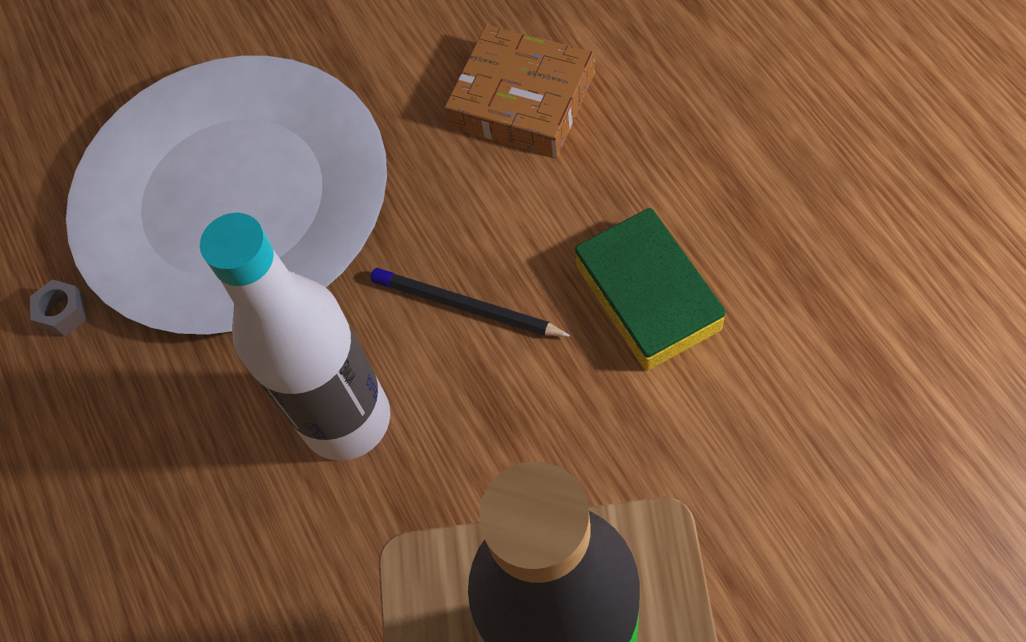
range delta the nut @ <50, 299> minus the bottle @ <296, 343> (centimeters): 20
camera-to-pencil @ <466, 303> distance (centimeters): 73
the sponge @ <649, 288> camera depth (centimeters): 71
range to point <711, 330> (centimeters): 71
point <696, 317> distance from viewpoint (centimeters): 69
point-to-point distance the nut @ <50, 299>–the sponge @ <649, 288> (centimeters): 41
